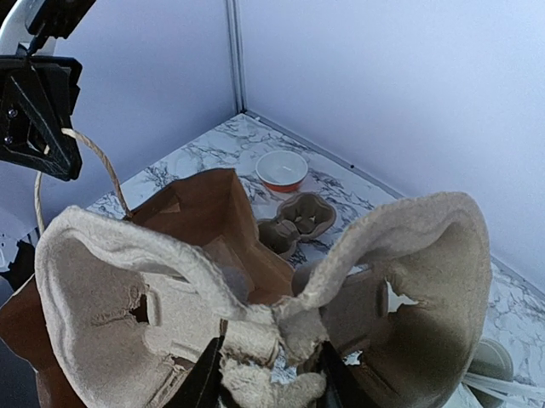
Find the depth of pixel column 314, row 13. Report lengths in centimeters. 57.2 cm
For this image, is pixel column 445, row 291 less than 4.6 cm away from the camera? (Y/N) N
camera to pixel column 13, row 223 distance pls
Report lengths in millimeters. 568 mm
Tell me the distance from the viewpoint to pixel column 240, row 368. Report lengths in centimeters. 7.0 cm
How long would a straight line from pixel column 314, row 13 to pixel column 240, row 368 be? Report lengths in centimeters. 70.3 cm
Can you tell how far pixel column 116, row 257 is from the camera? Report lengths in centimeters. 8.0 cm
